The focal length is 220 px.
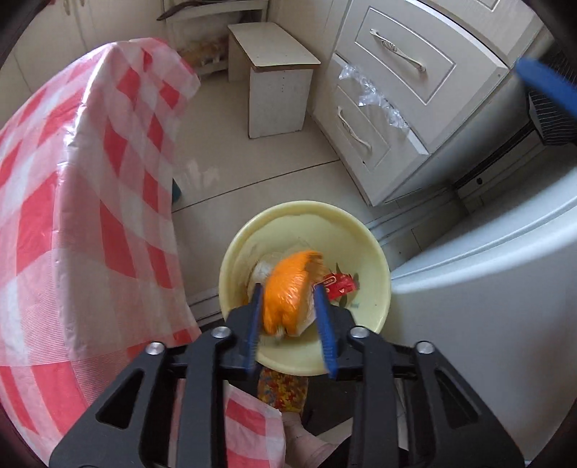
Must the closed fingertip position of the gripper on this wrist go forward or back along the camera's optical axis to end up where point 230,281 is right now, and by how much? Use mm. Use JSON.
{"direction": "forward", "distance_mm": 117}

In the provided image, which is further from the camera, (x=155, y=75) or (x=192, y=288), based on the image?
(x=192, y=288)

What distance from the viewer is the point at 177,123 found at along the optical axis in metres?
0.376

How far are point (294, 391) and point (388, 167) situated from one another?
48.8cm

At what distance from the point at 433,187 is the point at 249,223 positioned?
29.27 inches

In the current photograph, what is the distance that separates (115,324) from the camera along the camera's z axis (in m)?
0.101

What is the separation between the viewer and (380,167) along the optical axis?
425 mm

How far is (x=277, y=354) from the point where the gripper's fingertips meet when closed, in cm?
16.0

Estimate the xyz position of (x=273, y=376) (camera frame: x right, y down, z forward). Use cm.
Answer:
(-2.6, 28.1, 37.5)

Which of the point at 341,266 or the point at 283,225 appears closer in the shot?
the point at 283,225

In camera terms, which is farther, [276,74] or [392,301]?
[276,74]

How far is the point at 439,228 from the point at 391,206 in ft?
0.708

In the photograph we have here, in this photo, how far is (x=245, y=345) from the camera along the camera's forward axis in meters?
0.073

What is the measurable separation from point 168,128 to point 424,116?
17.82 inches

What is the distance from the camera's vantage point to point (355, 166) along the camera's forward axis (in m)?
0.504

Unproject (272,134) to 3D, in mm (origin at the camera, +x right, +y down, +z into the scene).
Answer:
(-45, -304, 629)

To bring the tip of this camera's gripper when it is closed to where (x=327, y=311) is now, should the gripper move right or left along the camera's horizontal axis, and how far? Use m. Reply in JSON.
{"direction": "right", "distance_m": 0.018}

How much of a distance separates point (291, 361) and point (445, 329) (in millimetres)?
204

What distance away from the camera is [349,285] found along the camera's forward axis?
0.353 m

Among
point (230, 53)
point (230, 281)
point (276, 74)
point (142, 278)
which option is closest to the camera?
point (142, 278)

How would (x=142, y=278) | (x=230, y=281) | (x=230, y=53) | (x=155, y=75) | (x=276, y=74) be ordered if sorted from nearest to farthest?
1. (x=142, y=278)
2. (x=230, y=281)
3. (x=155, y=75)
4. (x=276, y=74)
5. (x=230, y=53)

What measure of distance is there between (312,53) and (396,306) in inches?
24.55

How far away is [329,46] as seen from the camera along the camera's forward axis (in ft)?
1.246

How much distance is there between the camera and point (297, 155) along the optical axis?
61.9 centimetres

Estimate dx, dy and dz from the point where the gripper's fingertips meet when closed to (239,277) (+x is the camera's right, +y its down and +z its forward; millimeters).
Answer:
(-59, 19, 139)

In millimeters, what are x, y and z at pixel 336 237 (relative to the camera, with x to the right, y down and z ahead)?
(72, 4, 321)

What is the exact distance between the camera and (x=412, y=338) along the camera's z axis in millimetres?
291
